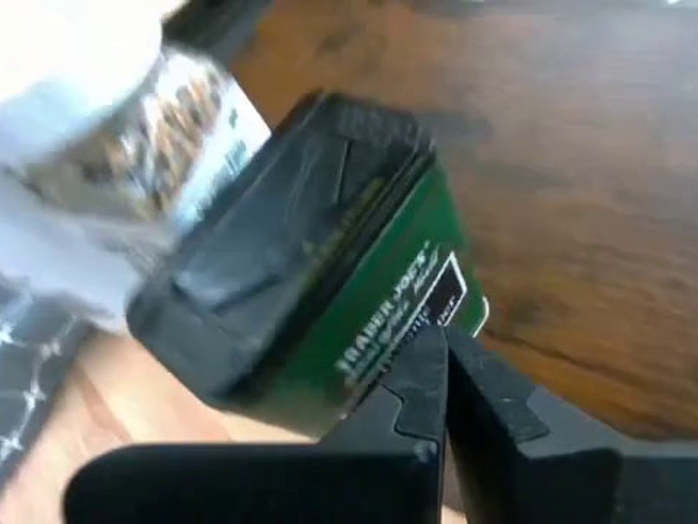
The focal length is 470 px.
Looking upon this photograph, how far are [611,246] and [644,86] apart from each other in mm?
69

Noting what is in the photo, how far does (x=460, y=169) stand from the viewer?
0.569ft

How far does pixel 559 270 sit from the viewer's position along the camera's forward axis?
142 millimetres

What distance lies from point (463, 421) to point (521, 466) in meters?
0.026

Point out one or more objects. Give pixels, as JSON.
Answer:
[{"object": "green spice tin", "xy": [319, 277]}]

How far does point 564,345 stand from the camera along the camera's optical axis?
13.1cm

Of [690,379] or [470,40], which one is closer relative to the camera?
[690,379]

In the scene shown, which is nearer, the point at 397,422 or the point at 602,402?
the point at 397,422

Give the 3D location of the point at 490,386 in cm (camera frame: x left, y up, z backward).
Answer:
(-2.2, -2.0, -7.2)

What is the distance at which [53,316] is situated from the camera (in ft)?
1.077

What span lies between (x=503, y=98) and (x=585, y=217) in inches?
2.51

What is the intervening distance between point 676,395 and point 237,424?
235 mm

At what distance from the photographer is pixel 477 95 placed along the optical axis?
0.615 ft

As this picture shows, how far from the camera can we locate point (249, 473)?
0.116 feet

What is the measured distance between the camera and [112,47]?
0.084 meters

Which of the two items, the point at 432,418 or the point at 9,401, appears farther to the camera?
the point at 9,401

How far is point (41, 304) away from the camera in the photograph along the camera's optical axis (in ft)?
1.073

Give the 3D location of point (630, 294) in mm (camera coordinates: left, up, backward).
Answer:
(-83, -10, -131)
